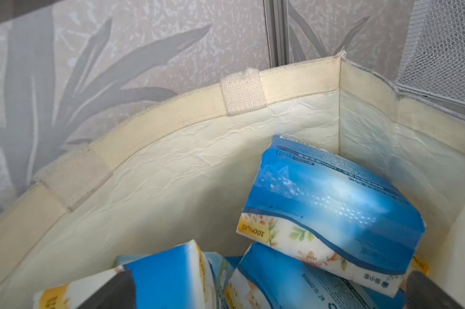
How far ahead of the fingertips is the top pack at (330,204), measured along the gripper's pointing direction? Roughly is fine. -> approx. 0.10 m
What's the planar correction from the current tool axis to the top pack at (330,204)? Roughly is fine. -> 0.04 m right and 0.05 m down
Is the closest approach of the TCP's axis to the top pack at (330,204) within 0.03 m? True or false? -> false
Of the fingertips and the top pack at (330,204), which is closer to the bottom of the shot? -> the fingertips
